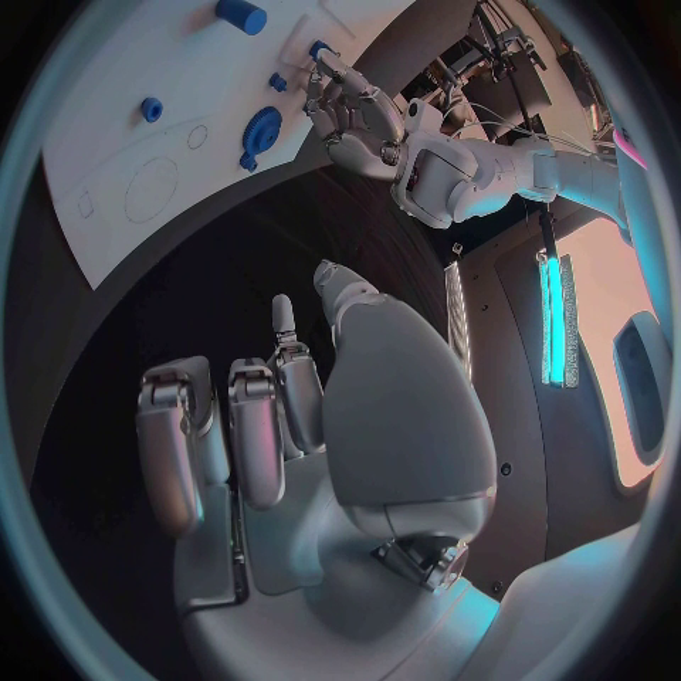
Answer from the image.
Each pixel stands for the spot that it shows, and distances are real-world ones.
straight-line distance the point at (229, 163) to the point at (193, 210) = 0.08m
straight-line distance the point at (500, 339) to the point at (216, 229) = 1.89m
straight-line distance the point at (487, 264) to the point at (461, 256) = 0.60m
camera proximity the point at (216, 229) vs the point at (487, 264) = The point at (216, 229)
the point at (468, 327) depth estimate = 1.63m
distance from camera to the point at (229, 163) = 0.19m
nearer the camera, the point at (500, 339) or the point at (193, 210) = The point at (193, 210)
